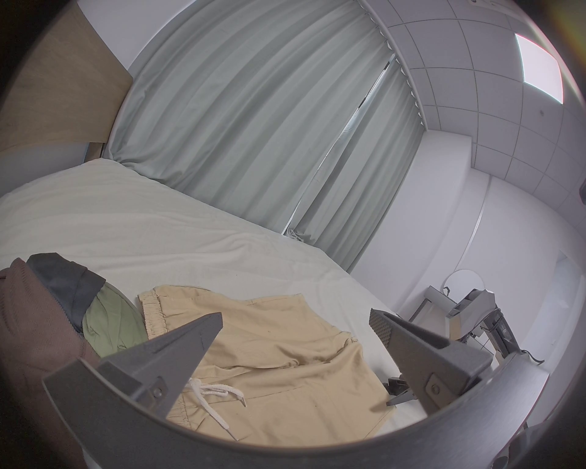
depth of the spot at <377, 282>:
2.001 m
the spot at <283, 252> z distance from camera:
0.930 m
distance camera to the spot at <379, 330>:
0.082 m
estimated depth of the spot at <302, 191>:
1.315 m
